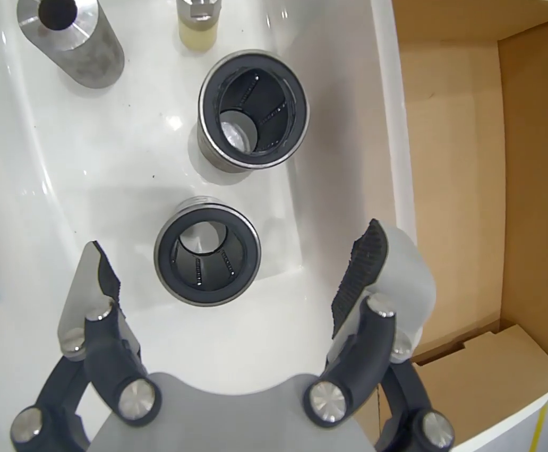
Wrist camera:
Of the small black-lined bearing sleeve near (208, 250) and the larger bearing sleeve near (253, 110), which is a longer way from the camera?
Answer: the small black-lined bearing sleeve
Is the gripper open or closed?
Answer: It is open.
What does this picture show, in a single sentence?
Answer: The picture shows a two-fingered robotic gripper positioned above a white bin of cylindrical metal parts, with a cardboard box alongside.
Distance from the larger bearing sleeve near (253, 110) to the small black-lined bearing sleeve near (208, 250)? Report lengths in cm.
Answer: 10.4 centimeters
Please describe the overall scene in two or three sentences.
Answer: A white bin holds several metal parts, including two upright cylindrical sleeves with black linings, a plain silver cylinder with a hole in its end, and a smaller metal fitting with a pale yellowish section. A grey and black two-fingered gripper extends into view from the bottom of the image. To the right of the bin is an open brown cardboard box.
